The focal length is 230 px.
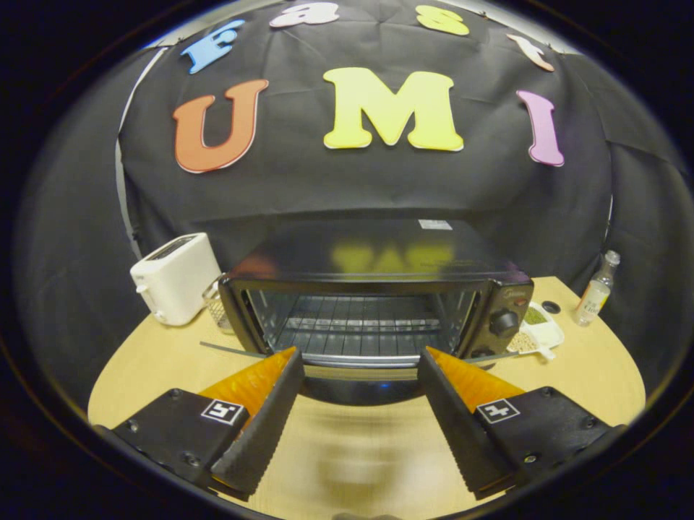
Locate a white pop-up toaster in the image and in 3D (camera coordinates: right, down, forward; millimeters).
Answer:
[176, 279], at (-358, 43, 385)

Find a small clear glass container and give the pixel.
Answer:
(215,307)

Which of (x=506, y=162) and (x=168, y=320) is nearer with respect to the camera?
(x=168, y=320)

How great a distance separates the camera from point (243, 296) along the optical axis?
231 millimetres

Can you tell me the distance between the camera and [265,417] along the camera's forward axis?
0.07m

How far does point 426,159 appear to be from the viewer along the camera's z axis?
51.0 centimetres

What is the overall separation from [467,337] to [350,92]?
0.66 metres

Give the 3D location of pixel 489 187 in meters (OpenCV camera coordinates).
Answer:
(0.379, -0.229, 0.514)

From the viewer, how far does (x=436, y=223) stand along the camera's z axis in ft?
1.26

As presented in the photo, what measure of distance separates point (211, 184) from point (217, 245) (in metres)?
0.20

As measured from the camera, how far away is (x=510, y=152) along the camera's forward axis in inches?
18.13

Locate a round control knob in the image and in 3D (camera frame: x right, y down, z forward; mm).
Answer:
(503,321), at (161, 74, 193)

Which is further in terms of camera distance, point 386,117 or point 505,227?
point 505,227

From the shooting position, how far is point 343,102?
0.46 metres

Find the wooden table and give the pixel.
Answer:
(588, 369)

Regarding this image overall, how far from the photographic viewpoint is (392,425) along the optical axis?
0.21m

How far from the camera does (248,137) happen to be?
49.2cm

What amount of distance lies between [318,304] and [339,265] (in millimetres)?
193

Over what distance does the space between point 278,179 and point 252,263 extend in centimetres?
38.4

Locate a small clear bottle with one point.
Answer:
(596, 290)

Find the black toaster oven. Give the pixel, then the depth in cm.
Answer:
(375,288), 20.2 cm

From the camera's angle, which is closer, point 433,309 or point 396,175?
point 433,309

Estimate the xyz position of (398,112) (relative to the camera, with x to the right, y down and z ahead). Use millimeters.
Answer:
(123, -434, 466)
